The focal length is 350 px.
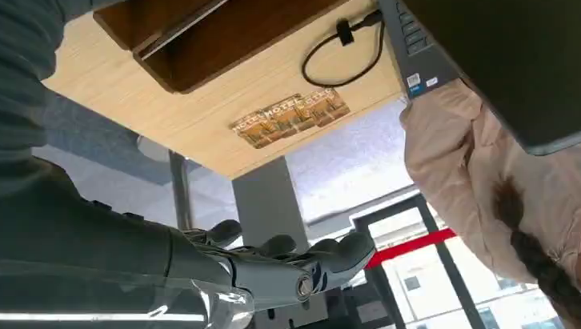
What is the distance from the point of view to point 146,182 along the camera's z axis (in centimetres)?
191.3

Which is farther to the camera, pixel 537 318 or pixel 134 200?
pixel 537 318

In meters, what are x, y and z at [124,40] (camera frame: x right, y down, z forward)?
(-0.087, -0.065, 0.176)

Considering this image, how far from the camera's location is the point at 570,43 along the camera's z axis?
136 mm

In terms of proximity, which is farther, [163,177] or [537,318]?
[537,318]

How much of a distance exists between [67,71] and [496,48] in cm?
34.6

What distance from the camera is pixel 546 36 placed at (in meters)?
0.143

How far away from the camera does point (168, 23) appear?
0.567ft

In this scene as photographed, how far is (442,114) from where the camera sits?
2.558ft

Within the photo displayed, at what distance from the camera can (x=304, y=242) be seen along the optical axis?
103.5cm

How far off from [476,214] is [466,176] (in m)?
0.089

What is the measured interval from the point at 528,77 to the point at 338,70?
0.302 meters

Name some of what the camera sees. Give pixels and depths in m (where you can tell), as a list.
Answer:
- brown cardboard slotted box [243,43]: 0.186 m
- thin pale-edged card [188,23]
- open laptop [515,43]: 0.151 m

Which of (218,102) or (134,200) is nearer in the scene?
(218,102)

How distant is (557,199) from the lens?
2.286 feet

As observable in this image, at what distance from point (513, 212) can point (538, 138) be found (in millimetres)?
735

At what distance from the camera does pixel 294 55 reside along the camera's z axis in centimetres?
38.5

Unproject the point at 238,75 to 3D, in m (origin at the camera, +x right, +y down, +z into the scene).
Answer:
(-0.059, -0.101, 0.389)
